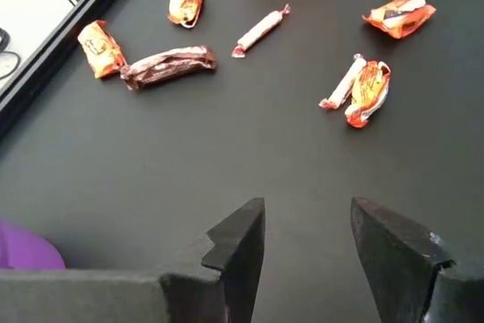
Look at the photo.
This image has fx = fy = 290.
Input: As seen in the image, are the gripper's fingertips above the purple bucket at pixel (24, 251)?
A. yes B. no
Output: A
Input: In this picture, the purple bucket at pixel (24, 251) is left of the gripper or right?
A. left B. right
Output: A
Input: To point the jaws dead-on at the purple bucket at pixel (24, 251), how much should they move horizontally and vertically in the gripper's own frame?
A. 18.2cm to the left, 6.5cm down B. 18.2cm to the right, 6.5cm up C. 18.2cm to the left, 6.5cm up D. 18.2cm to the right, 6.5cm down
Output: A
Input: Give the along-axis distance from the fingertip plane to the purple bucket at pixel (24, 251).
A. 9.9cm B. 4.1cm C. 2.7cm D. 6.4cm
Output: D
